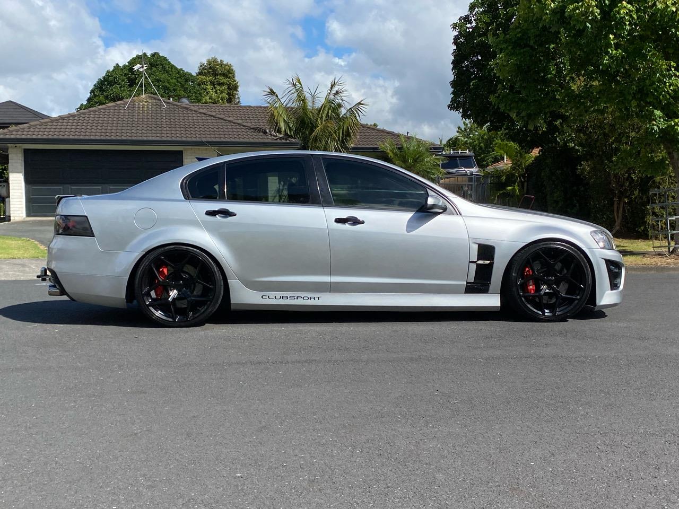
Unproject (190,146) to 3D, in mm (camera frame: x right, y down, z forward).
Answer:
(-4930, -3594, 22797)

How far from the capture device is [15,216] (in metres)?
22.5

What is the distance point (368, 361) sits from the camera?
16.2ft

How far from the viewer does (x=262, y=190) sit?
609 cm

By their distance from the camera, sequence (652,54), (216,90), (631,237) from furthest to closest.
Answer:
(216,90)
(631,237)
(652,54)

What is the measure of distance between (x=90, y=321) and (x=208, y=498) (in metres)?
3.96

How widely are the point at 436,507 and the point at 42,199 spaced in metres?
22.4

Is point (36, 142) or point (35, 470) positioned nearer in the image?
point (35, 470)

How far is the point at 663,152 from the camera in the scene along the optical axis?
12.9m

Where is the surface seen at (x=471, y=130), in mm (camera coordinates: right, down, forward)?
(11295, -10616, 58719)

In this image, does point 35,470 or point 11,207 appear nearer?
point 35,470

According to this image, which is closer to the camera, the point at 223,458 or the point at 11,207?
the point at 223,458

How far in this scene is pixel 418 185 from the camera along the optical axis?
620cm

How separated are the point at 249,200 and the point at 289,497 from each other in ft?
11.7

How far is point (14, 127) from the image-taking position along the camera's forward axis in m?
23.0

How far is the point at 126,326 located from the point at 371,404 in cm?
295

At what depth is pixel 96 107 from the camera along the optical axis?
25.2 metres

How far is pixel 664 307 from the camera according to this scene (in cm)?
717

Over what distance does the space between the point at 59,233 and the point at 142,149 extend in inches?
703

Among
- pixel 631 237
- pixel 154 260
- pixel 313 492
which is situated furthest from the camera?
pixel 631 237

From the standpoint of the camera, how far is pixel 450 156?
112 ft

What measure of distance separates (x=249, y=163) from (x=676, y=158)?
9.59 m

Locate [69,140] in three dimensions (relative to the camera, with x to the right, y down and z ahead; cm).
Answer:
(-845, -358, 2156)
